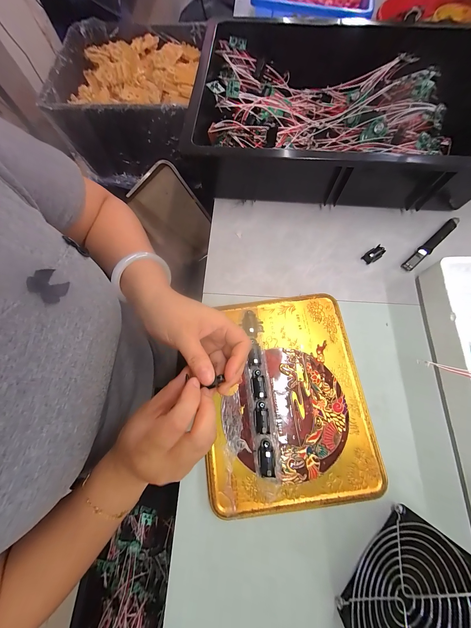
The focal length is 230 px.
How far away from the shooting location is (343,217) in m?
0.370

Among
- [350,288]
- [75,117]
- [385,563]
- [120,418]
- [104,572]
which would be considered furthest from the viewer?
[75,117]

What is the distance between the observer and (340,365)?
284 millimetres

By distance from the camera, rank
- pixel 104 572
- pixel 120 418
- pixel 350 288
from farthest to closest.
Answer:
pixel 104 572
pixel 350 288
pixel 120 418

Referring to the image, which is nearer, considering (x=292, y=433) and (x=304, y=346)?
(x=292, y=433)

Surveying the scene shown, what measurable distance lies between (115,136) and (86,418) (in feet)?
2.782

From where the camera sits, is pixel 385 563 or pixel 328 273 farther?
pixel 328 273

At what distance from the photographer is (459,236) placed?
348mm

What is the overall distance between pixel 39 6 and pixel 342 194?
2508 mm

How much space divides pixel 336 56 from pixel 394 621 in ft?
2.521

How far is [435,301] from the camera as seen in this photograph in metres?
0.290

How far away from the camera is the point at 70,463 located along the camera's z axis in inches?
6.85

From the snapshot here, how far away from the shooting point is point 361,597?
20.9cm

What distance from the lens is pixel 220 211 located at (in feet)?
1.253

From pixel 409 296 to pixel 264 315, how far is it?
211mm

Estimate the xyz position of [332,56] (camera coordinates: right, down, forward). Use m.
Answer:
(0.182, -0.485, 0.428)

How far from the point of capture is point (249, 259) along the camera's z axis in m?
0.347

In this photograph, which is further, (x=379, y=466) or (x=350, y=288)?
(x=350, y=288)

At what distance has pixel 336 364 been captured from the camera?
285mm

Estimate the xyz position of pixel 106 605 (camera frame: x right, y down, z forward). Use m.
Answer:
(-0.299, 0.675, 0.527)

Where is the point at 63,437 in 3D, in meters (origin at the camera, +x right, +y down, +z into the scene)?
(-0.127, 0.092, 0.169)

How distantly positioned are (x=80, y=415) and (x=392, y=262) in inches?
16.64

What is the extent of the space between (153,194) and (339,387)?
0.873 metres
